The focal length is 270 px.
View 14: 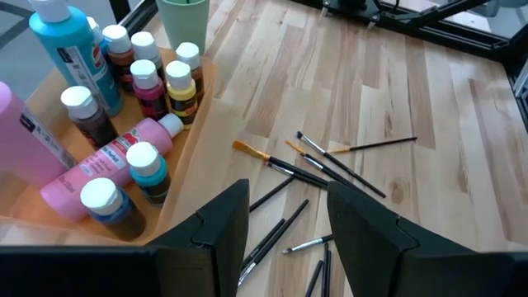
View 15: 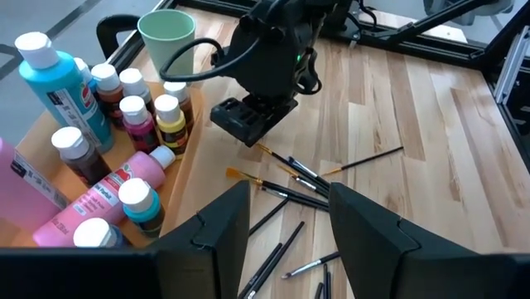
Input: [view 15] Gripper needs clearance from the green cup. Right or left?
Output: Right.
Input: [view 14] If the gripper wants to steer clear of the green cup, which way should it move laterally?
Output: Right.
